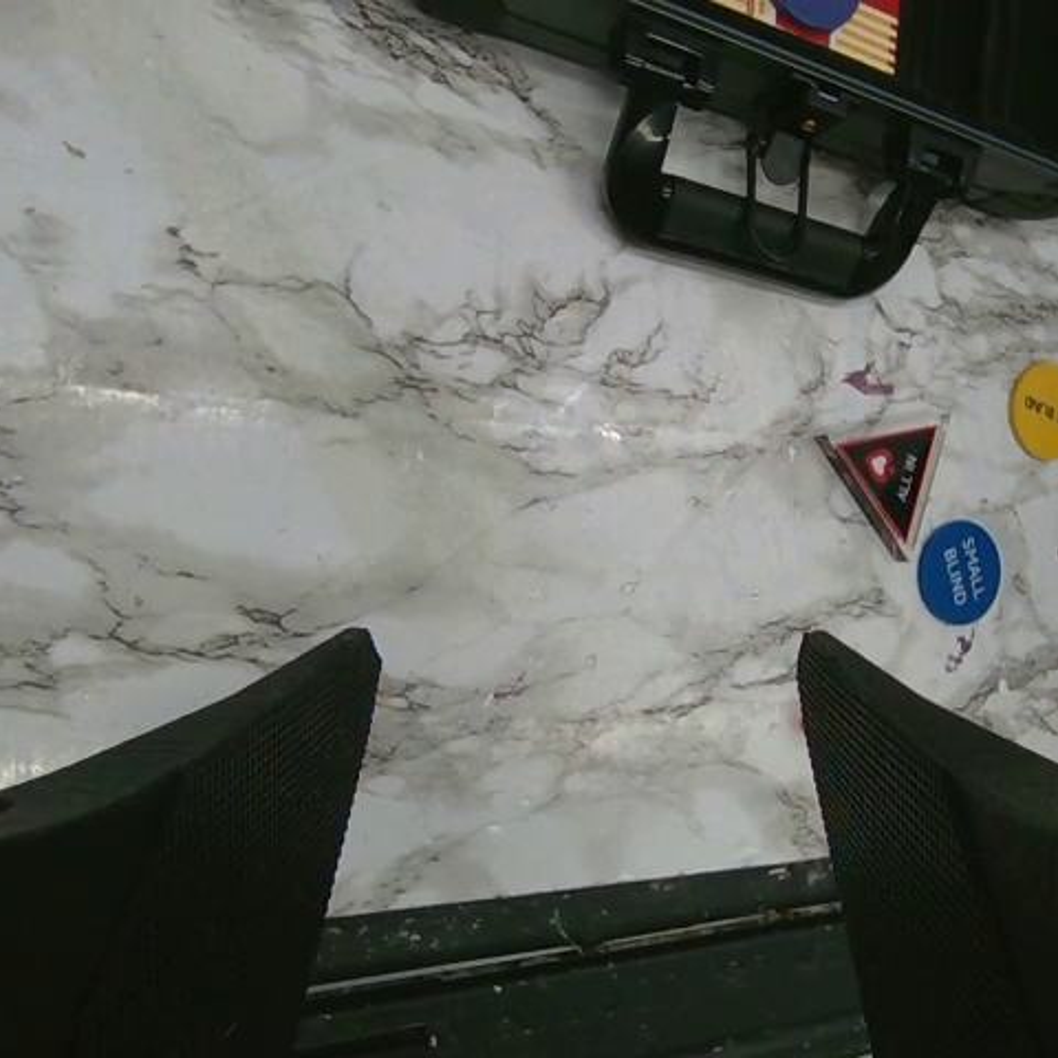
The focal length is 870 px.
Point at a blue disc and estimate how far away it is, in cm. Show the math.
Location: (957, 567)
Edges: (961, 521), (961, 624)
Apparent size = 624 - 521 = 103 px
True size: about 4.9 cm
Distance from the camera = focal length * true size / apparent size = 870 * 4.9 / 103 = 41.4 cm
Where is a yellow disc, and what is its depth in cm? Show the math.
Location: (1045, 413)
Edges: (1048, 364), (1048, 459)
Apparent size = 459 - 364 = 95 px
True size: about 4.7 cm
Distance from the camera = focal length * true size / apparent size = 870 * 4.7 / 95 = 43.0 cm
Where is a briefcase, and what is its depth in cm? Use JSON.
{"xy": [986, 104], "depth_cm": 36.9}
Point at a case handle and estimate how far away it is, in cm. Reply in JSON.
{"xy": [673, 214], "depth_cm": 31.7}
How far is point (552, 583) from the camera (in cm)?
32.0
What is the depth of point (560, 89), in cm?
31.8
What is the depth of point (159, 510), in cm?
26.6
